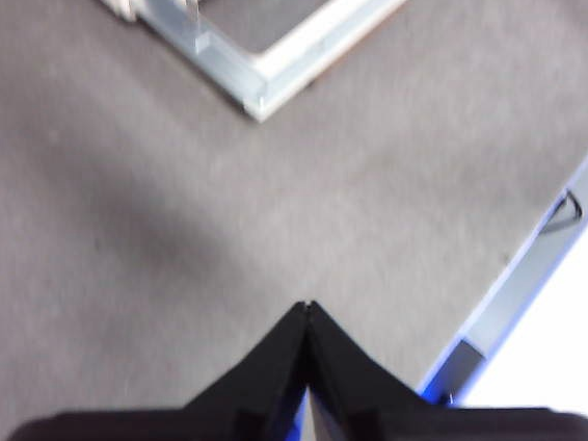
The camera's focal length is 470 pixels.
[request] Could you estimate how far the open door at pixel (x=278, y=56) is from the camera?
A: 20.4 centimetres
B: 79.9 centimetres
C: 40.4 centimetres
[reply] C
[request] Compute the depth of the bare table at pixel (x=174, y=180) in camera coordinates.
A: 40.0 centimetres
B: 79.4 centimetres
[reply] A
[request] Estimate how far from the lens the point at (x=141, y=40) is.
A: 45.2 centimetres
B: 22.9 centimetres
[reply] A
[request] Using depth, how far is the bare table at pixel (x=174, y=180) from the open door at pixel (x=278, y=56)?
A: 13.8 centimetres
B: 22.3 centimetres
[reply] A
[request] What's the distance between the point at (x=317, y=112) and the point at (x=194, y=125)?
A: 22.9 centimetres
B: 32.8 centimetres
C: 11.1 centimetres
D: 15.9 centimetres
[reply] C
